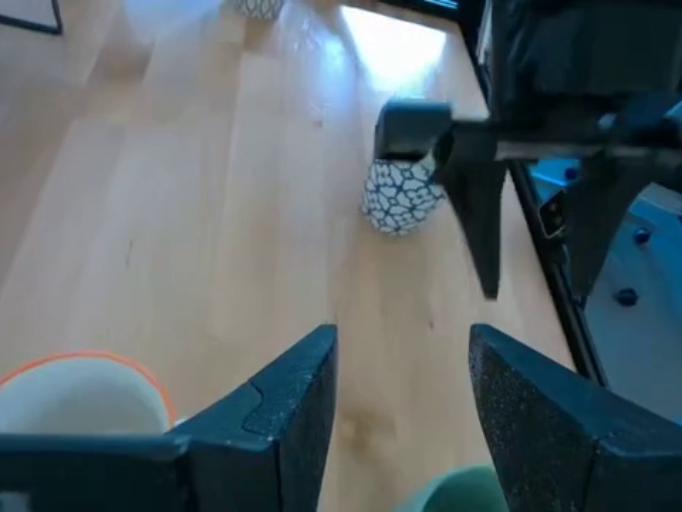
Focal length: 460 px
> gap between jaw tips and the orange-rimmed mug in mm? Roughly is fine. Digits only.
200
